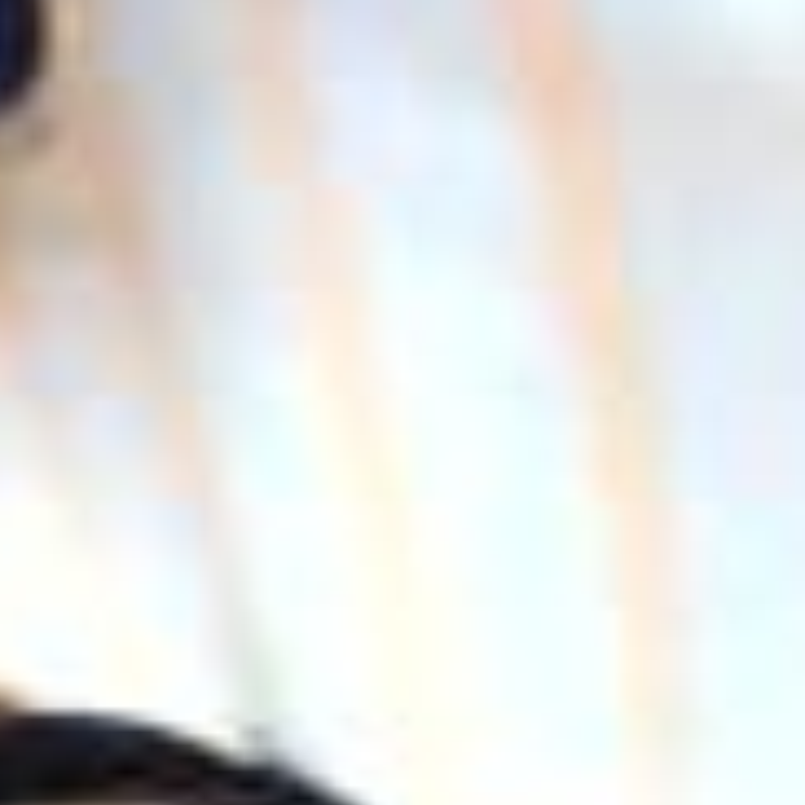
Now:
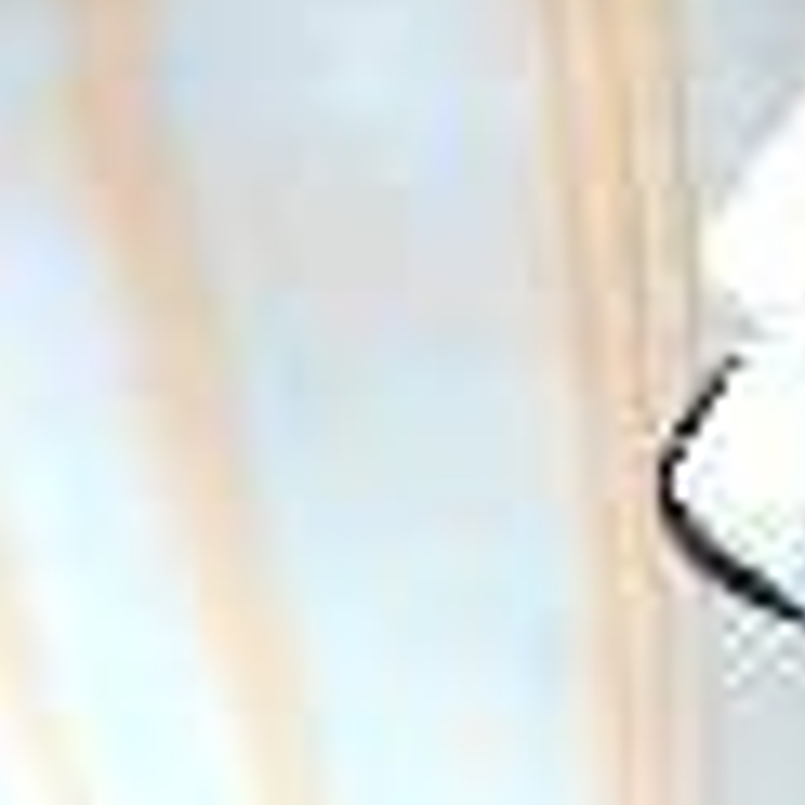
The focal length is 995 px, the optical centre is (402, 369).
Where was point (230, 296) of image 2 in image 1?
[638, 138]
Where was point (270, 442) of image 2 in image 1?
[662, 243]
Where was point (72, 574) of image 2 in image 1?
[458, 387]
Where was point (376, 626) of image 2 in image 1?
[738, 375]
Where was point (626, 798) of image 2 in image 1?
out of view
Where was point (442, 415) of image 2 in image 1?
[801, 204]
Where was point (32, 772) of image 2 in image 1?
[373, 592]
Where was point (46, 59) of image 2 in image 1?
out of view
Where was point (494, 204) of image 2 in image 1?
out of view
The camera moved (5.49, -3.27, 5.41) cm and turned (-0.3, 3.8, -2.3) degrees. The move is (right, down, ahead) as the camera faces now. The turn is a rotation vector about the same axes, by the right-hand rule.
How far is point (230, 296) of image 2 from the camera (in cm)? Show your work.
In image 1: (638, 138)
Lens distortion: small
Corrected for the turn = (638, 138) rotated by (0.3, -3.8, 2.3) degrees = (579, 144)
Disparity in x = 579 - 230 = 349 px
Pixels from centre = 579 - 402 = 177 px
Depth = (focal length * move right - pixels from centre * move ahead) / disparity = (995 * 5.49 - 177 * 5.41) / 349 = (5462.55 - 957.57) / 349 = 4504.98 / 349 = 12.9 cm
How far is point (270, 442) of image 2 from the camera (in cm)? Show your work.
In image 1: (662, 243)
Lens distortion: small
Corrected for the turn = (662, 243) rotated by (0.3, -3.8, 2.3) degrees = (598, 249)
Disparity in x = 598 - 270 = 328 px
Pixels from centre = 598 - 402 = 196 px
Depth = (focal length * move right - pixels from centre * move ahead) / disparity = (995 * 5.49 - 196 * 5.41) / 328 = (5462.55 - 1060.36) / 328 = 4402.19 / 328 = 13.4 cm
